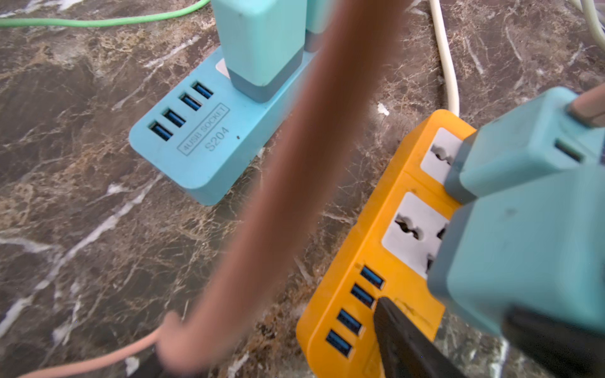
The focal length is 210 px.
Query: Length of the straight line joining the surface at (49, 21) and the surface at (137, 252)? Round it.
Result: 18 cm.
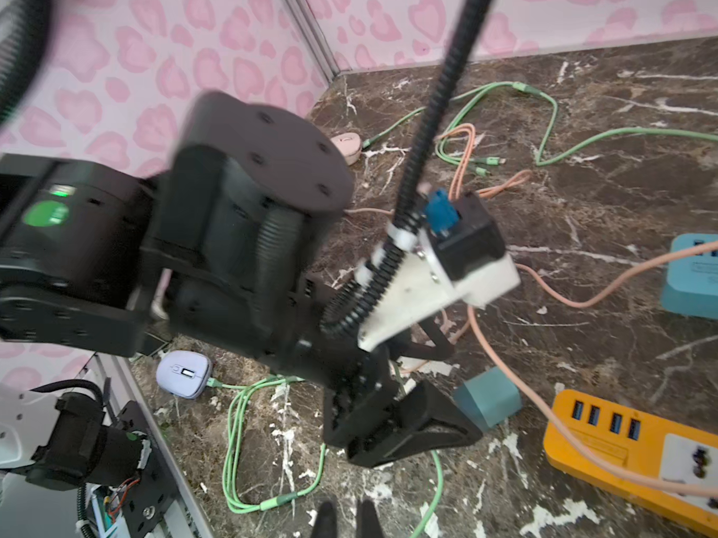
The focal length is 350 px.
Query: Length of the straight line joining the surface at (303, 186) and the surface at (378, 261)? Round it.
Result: 5 cm.
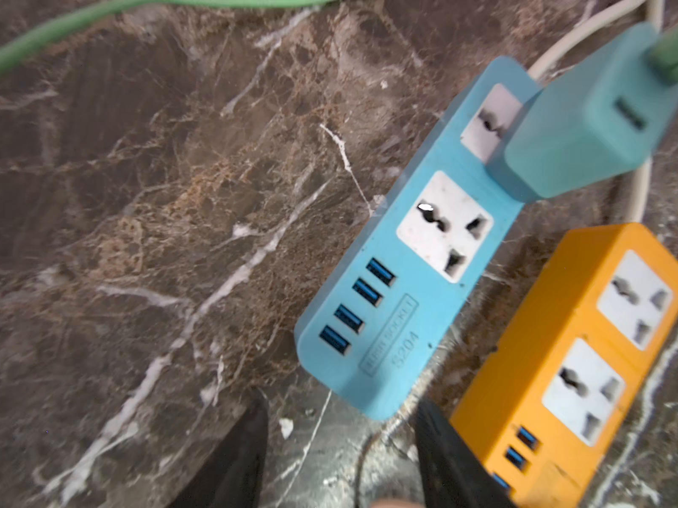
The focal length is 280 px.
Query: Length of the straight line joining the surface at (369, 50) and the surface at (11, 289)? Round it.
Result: 20 cm.
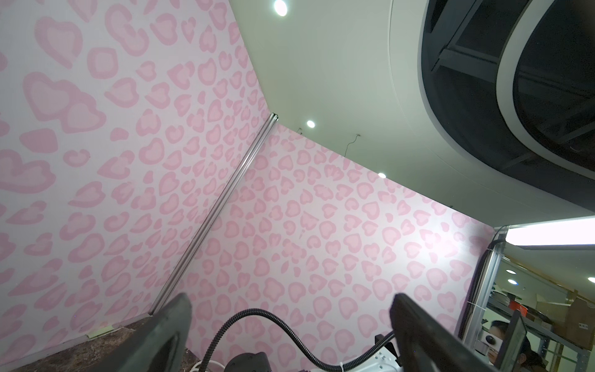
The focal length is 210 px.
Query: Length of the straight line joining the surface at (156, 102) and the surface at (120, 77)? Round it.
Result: 9 cm.
